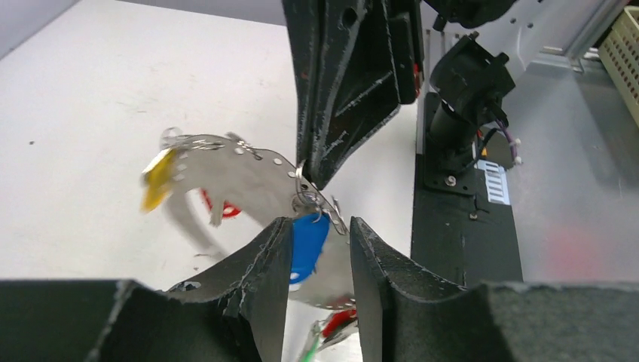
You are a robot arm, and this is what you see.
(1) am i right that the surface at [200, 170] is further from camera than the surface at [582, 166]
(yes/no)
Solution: No.
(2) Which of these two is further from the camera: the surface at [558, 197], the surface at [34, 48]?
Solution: surface at [34, 48]
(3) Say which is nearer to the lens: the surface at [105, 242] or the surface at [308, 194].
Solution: surface at [308, 194]
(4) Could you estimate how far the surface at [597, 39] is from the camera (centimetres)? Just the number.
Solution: 57.9
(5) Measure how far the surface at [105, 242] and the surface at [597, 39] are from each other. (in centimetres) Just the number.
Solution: 83.6
